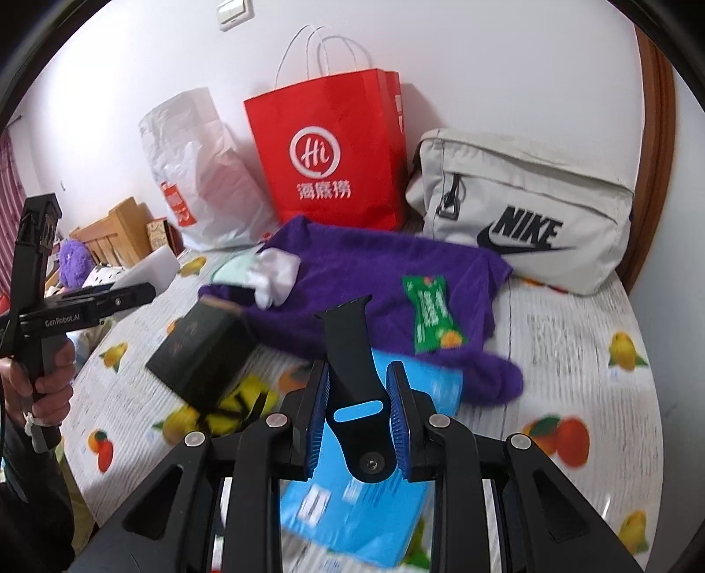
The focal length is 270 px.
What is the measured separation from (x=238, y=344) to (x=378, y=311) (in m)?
0.165

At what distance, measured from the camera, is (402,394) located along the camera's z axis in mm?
90

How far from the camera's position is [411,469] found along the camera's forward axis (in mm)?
61

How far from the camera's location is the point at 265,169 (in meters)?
0.417

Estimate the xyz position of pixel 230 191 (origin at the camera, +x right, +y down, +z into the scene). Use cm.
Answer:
(-22.9, -19.4, 42.0)

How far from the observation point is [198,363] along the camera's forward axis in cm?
23.1

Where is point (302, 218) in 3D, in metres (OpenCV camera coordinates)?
(-0.093, -0.135, 0.435)

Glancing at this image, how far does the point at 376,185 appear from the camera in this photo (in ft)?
1.246

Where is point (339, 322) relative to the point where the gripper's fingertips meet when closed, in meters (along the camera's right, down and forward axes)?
(-0.011, -0.025, 0.004)

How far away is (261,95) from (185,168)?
0.175 metres

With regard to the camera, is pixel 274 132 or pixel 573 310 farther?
pixel 274 132

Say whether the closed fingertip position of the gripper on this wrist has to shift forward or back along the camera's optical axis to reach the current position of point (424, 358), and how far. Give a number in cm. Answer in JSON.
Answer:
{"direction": "forward", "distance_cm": 12.0}

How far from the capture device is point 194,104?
0.299 metres

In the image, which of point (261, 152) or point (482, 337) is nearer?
point (482, 337)

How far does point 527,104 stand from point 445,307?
14.99 inches

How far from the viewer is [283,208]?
0.467 metres

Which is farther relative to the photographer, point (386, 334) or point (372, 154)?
point (372, 154)

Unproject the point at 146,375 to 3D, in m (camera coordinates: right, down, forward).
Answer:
(-0.308, 0.110, 0.293)

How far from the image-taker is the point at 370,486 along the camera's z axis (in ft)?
0.457

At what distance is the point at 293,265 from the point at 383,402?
312mm

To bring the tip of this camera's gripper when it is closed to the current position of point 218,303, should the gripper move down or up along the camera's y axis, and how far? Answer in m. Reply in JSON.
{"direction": "up", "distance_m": 0.033}

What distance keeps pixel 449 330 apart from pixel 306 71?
500 mm

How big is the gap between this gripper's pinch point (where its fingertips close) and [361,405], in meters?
0.026

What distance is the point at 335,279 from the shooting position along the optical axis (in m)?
0.378

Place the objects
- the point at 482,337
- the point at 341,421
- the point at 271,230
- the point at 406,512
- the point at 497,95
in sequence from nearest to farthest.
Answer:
the point at 341,421 → the point at 406,512 → the point at 482,337 → the point at 497,95 → the point at 271,230

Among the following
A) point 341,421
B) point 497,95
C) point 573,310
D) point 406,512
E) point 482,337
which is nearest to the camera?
point 341,421

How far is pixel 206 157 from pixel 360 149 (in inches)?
10.38
